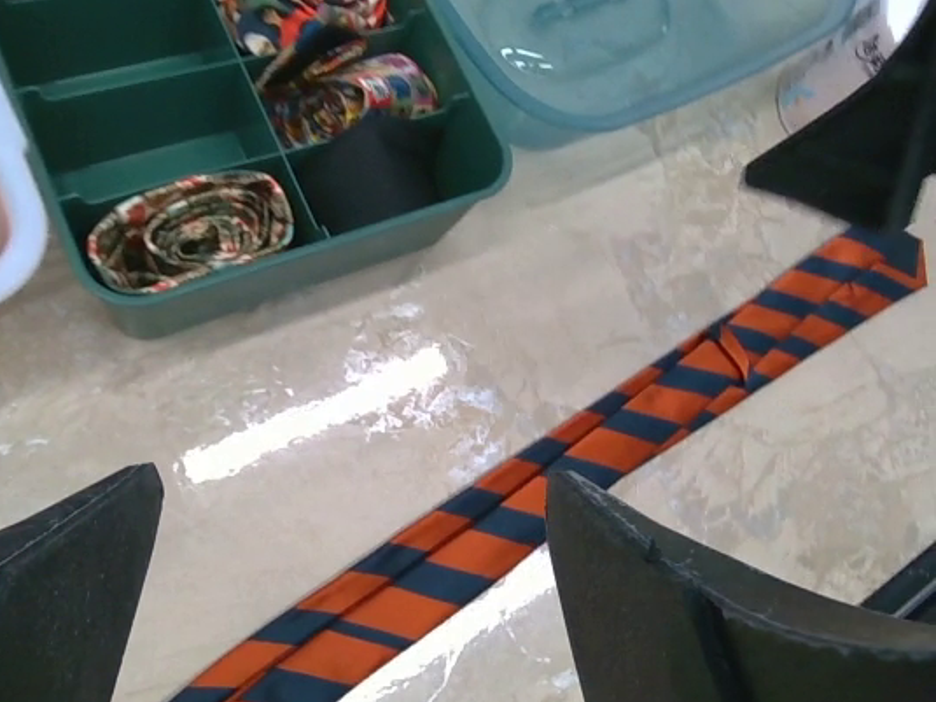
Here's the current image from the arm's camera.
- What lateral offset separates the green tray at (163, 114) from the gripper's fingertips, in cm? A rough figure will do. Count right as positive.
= -12
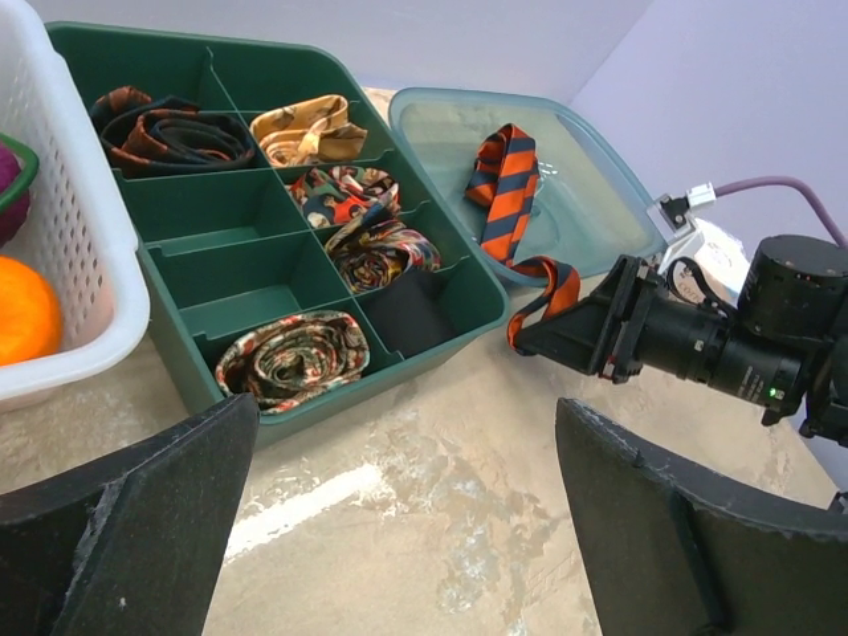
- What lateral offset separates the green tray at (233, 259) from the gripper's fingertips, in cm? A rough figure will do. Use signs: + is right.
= -13
